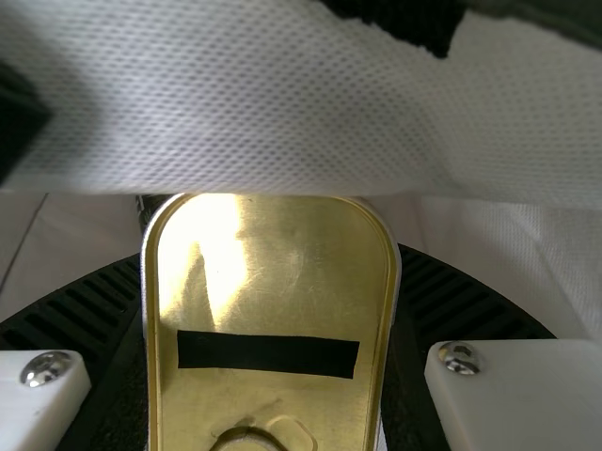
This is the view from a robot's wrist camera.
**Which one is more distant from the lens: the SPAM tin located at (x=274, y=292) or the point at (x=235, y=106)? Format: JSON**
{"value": "SPAM tin located at (x=274, y=292)"}

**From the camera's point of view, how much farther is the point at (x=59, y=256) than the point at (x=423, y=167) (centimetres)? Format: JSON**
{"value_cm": 17.3}

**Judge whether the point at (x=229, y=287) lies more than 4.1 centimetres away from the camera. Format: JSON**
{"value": true}

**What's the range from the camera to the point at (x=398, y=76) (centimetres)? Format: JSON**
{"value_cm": 6.3}

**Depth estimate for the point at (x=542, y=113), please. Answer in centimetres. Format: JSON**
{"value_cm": 6.5}

